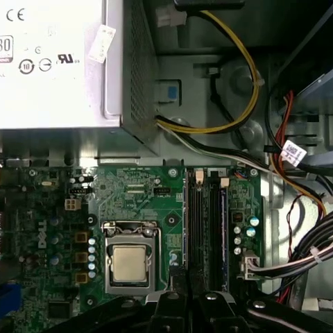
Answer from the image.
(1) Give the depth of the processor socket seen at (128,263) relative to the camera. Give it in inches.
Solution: 9.6 in.
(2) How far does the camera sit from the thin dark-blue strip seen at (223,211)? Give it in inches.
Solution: 9.2 in.
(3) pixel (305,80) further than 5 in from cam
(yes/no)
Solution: Yes.
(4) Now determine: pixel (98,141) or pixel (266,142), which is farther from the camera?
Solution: Pixel (266,142).
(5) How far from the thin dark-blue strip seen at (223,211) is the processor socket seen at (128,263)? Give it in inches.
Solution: 3.8 in.
